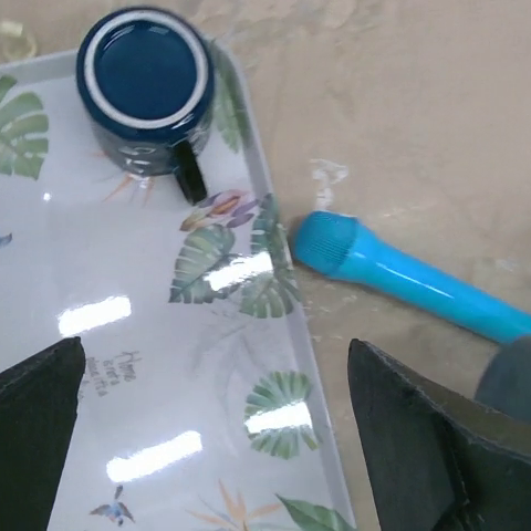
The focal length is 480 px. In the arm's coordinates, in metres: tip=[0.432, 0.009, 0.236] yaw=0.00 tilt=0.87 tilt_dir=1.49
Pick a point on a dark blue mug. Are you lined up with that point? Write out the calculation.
Dark blue mug: at (144, 58)
Where the gripper would land if it went straight down: (200, 306)
Error right in the picture ≈ -0.035 m
Error up in the picture ≈ 0.149 m
Picture right, in the arm's axes = (cos(yaw), sin(yaw)) = (cos(0.00), sin(0.00)) = (1.000, 0.000)
Picture up, in the arm's axes = (-sin(yaw), cos(yaw)) = (0.000, 1.000)
Move = error right * picture right + error up * picture up = -0.035 * (1.000, 0.000) + 0.149 * (0.000, 1.000) = (-0.035, 0.149) m
Goal = tip + move = (0.432, 0.009) + (-0.035, 0.149) = (0.397, 0.158) m
Distance to move = sqrt((-0.035)^2 + 0.149^2) = 0.153 m
Lined up (within 0.02 m)? 0.153 >= 0.02, so no
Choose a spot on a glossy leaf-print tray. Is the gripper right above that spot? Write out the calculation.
Glossy leaf-print tray: at (10, 248)
Where the gripper would land if it went straight down: (200, 306)
Error right in the picture ≈ -0.138 m
Error up in the picture ≈ 0.042 m
Picture right, in the arm's axes = (cos(yaw), sin(yaw)) = (cos(0.00), sin(0.00)) = (1.000, 0.000)
Picture up, in the arm's axes = (-sin(yaw), cos(yaw)) = (0.000, 1.000)
Move = error right * picture right + error up * picture up = -0.138 * (1.000, 0.000) + 0.042 * (0.000, 1.000) = (-0.138, 0.042) m
Goal = tip + move = (0.432, 0.009) + (-0.138, 0.042) = (0.294, 0.051) m
Distance to move = sqrt((-0.138)^2 + 0.042^2) = 0.144 m
Lined up (within 0.02 m)? 0.144 >= 0.02, so no
